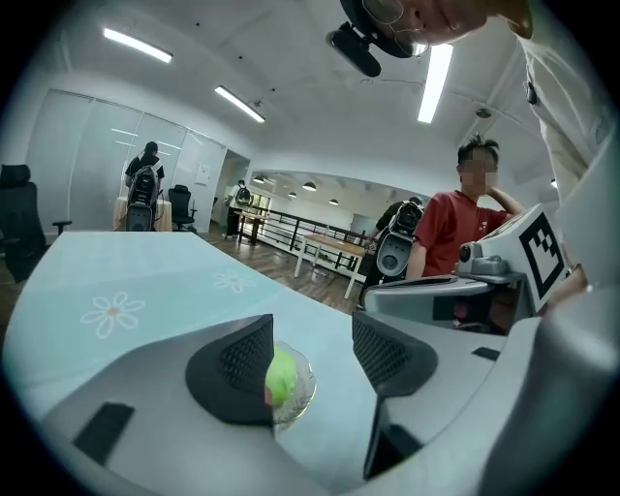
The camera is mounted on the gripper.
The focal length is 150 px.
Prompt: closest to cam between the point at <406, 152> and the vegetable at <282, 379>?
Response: It looks like the vegetable at <282, 379> is nearer.

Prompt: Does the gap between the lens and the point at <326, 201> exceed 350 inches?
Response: No

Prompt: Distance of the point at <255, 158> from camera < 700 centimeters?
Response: Yes

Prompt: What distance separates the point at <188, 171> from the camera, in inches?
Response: Looks like 91.6 inches.

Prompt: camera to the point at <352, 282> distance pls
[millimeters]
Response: Maybe 2064 millimeters.

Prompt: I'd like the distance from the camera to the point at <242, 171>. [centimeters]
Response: Maybe 368.2 centimeters.

